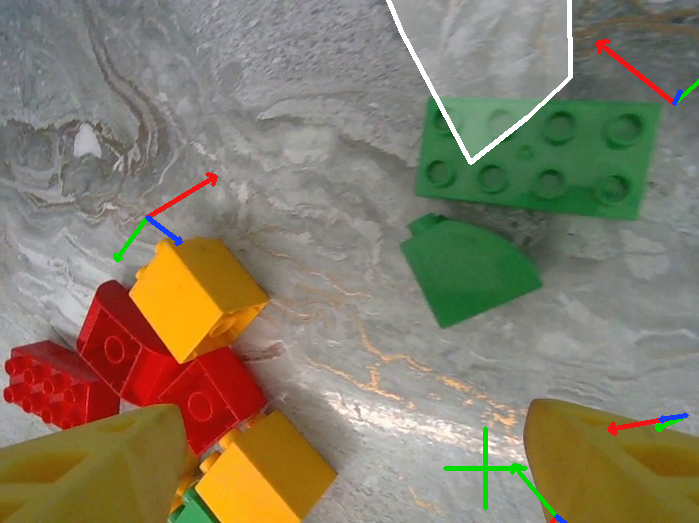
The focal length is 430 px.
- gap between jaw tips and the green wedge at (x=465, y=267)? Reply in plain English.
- approx 2.1 in
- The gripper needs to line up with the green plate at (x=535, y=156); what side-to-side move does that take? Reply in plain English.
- Something like 2.1 in right.
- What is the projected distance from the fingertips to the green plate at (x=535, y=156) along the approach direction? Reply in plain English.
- About 2.1 in, forward only.
